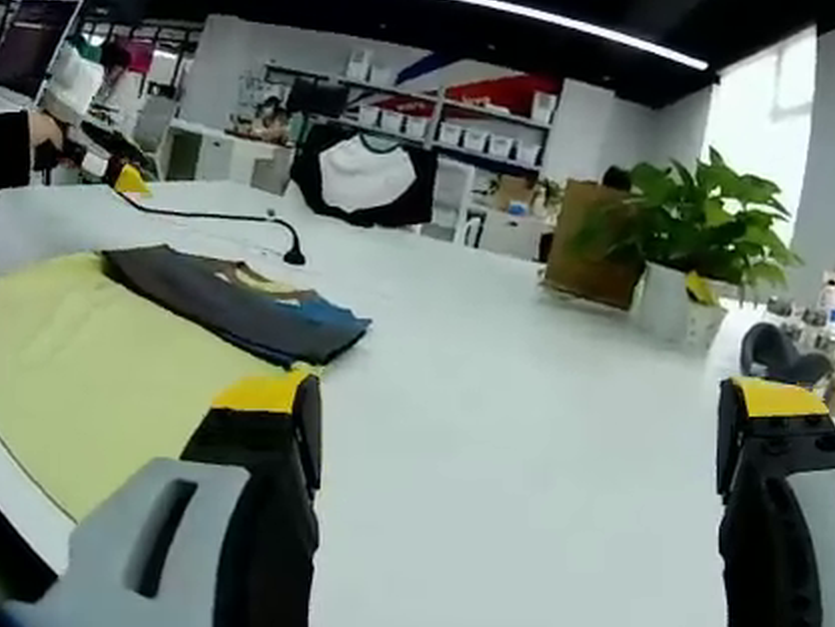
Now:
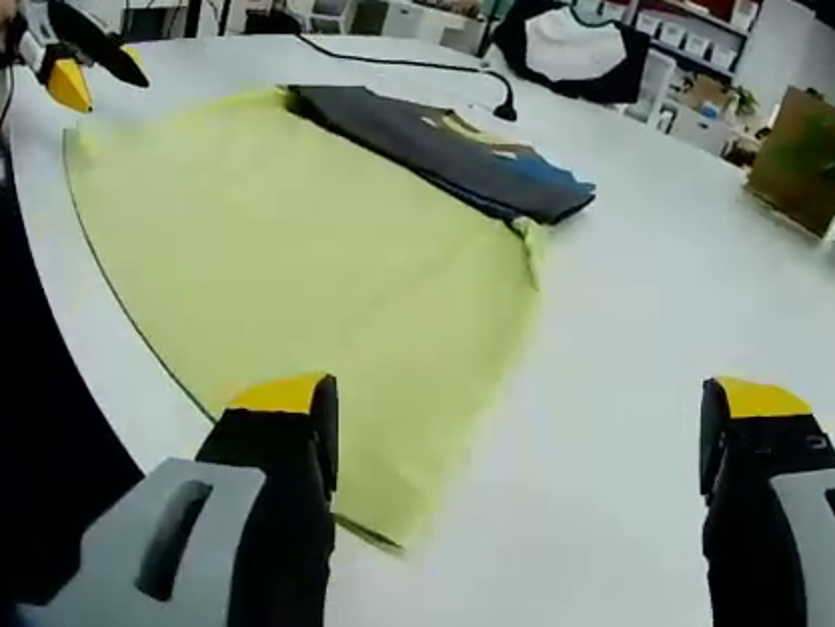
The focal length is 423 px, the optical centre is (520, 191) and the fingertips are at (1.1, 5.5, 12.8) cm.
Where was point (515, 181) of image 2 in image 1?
[294, 327]
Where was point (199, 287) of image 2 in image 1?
[59, 441]
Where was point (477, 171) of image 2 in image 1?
[261, 322]
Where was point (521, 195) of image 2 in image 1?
[297, 340]
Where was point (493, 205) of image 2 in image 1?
[273, 353]
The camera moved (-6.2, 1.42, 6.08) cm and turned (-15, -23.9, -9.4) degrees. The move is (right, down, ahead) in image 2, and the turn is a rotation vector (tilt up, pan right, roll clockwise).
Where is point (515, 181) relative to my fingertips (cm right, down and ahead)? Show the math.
Same point in image 1: (294, 327)
Lens distortion: too large to triangulate
Estimated depth ≈ 38.7 cm
Right of the camera = (x − centre x) × depth / focal length = (515 − 520) × 38.7 / 423 = -0.5 cm
Down from the camera = (y − centre y) × depth / focal length = (181 − 191) × 38.7 / 423 = -0.9 cm
Offset = (right, down, depth) − fingertips = (-0.5, -0.9, 38.7) − (1.1, 5.5, 12.8) = (-1.6, -6.4, 25.9) cm
Between the fingers? no
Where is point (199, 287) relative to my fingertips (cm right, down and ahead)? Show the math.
Same point in image 1: (59, 441)
Lens distortion: too large to triangulate
Estimated depth ≈ 15.6 cm
Right of the camera ≈ -15.4 cm
Down from the camera ≈ 4.6 cm
Offset = (right, down, depth) − fingertips = (-15.4, 4.6, 15.6) − (1.1, 5.5, 12.8) = (-16.5, -0.9, 2.8) cm
Between the fingers? no
